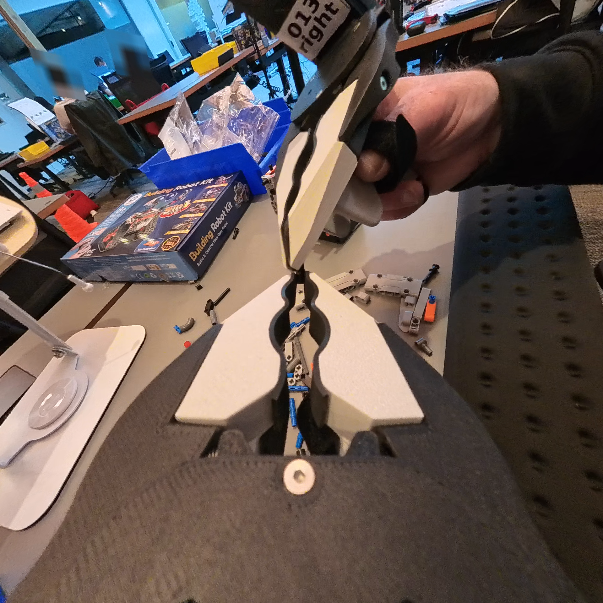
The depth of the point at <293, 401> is 23 cm.
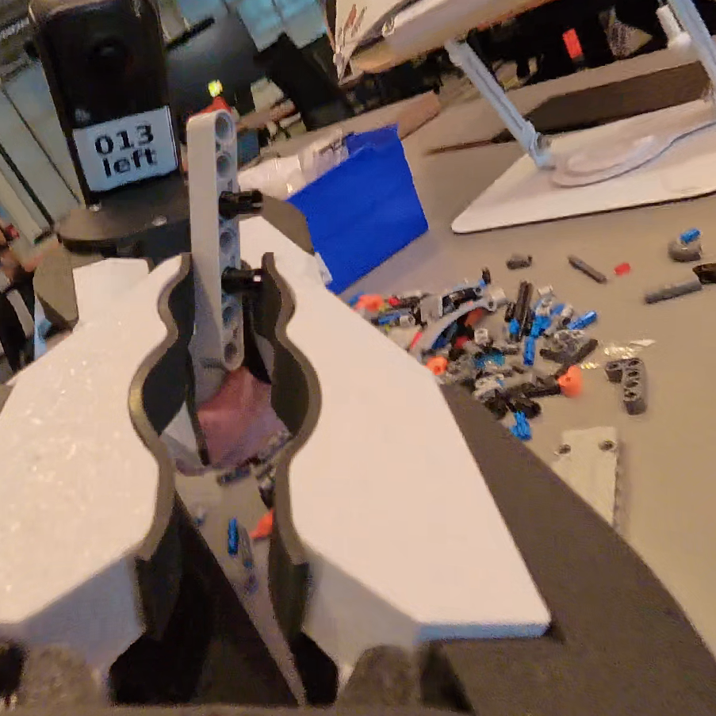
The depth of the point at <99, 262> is 20 cm.
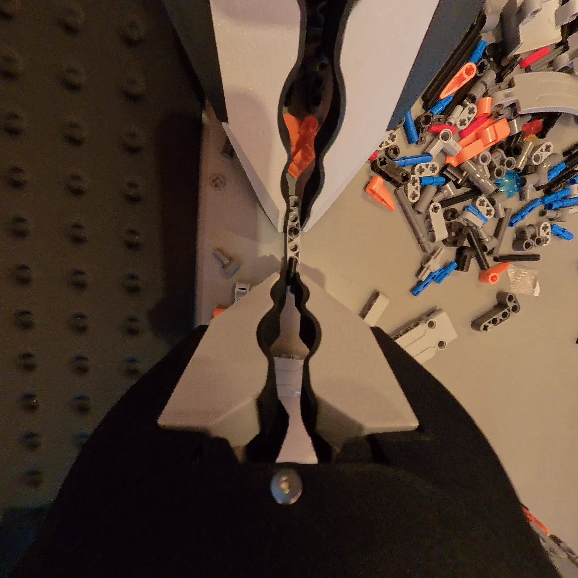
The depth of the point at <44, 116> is 12 cm.
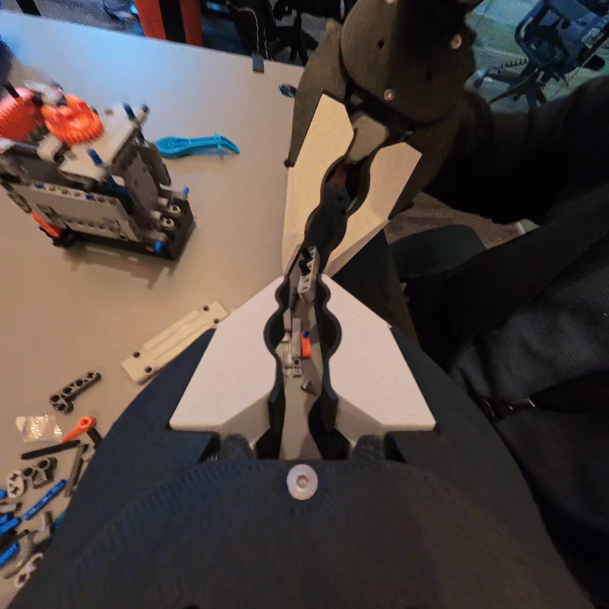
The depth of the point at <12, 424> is 18 cm.
